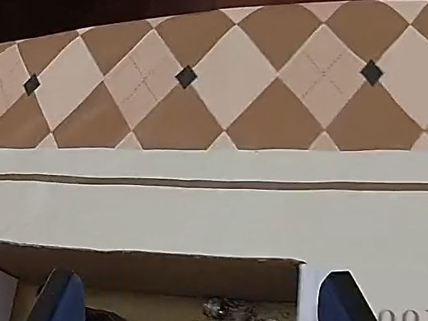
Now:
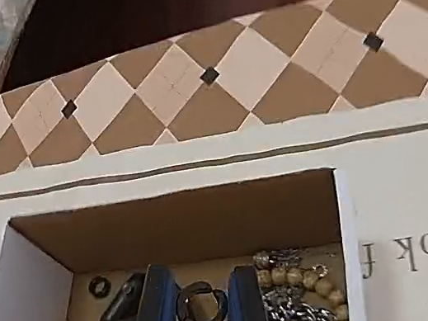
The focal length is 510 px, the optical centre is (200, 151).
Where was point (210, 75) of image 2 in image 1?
[187, 76]
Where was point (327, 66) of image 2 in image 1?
[316, 92]
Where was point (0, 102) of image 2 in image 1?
out of view
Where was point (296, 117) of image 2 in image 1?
[273, 148]
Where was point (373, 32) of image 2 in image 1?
[374, 61]
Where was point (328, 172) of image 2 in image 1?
[295, 263]
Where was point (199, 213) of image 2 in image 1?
[151, 268]
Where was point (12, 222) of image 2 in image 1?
out of view
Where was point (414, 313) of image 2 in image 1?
out of view
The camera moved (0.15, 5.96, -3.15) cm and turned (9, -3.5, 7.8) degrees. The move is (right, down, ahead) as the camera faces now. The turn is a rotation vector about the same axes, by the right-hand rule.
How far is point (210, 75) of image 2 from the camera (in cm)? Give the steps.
Same point in image 1: (187, 76)
Lens distortion: small
Without the rotation = (187, 76) rotated by (-9, 3.5, -7.8) degrees = (214, 157)
Parallax in y = 157 - 75 = 82 px
Pixels from centre = 157 - 151 = 6 px
Depth = (focal length * move down - pixels from centre * move ahead) / parallax = (510 * 5.96 - 6 * (-3.15)) / 82 = (3039.6 - (-18.9)) / 82 = 3058.5 / 82 = 37.3 cm
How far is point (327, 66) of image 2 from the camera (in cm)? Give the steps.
Same point in image 1: (316, 92)
Lens distortion: too large to triangulate
Depth by eye ≈ 34.1 cm
